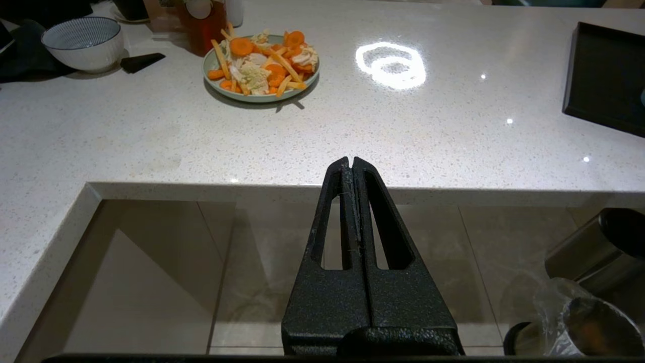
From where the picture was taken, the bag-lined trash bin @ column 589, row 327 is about 93.6 centimetres away.
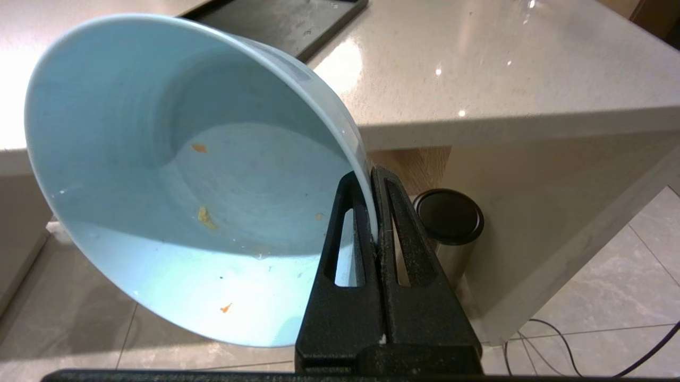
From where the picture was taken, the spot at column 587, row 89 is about 42.9 centimetres away.
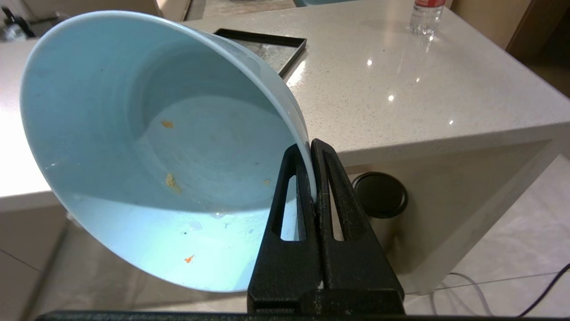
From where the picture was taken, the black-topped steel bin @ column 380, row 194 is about 102.8 centimetres away.
